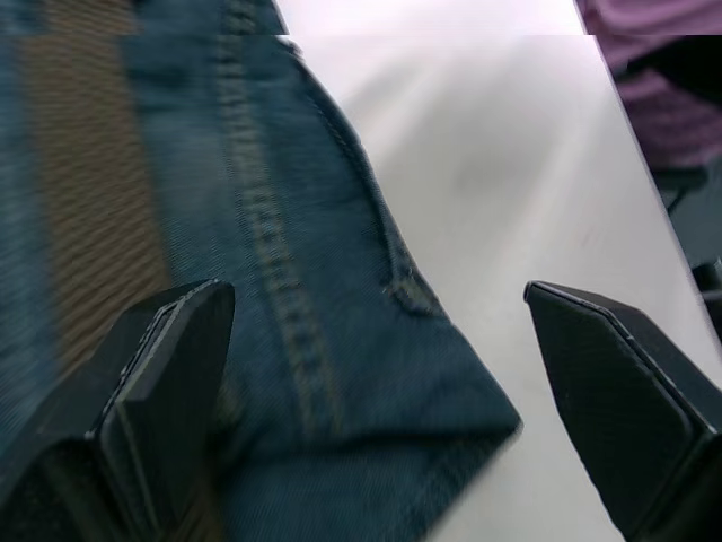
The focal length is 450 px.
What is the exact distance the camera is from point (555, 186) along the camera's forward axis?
0.238 m

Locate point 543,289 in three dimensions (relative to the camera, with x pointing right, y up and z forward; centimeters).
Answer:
(4.0, -0.4, 9.7)

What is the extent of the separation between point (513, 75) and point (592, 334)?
0.840 ft

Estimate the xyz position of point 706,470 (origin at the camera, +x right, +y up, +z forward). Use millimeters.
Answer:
(45, -26, 56)

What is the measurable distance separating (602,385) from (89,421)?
76 millimetres

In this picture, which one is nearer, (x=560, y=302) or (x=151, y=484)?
(x=151, y=484)

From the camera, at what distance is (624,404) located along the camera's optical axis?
68 mm

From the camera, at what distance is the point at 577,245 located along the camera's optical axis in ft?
0.718

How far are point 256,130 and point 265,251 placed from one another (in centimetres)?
6.2

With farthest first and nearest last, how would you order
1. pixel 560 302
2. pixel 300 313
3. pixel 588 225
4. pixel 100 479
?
pixel 588 225
pixel 300 313
pixel 560 302
pixel 100 479

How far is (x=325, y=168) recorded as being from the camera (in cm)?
19.2

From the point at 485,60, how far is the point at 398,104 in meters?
0.084

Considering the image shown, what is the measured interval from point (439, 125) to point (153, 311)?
0.209 metres

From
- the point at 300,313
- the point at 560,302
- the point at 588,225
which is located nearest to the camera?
the point at 560,302

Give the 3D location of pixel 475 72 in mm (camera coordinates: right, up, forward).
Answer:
(73, 124, 278)

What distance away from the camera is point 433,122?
24.6cm

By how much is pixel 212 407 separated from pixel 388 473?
0.066 m

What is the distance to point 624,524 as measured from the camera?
2.66 inches

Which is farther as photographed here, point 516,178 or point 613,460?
point 516,178

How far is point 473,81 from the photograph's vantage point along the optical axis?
0.273 metres

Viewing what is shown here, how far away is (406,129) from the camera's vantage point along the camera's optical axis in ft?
0.781

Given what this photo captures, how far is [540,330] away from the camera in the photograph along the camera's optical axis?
97mm

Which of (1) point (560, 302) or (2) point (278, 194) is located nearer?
(1) point (560, 302)
